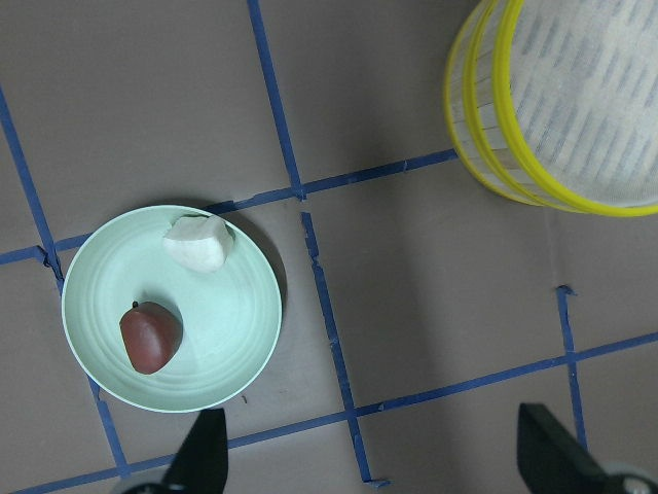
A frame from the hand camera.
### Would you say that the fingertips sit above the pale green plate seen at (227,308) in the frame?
No.

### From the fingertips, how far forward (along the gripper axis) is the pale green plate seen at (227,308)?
Around 30.2 cm.

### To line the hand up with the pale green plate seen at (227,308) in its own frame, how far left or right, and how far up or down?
Left by 11.6 cm, down by 3.5 cm.

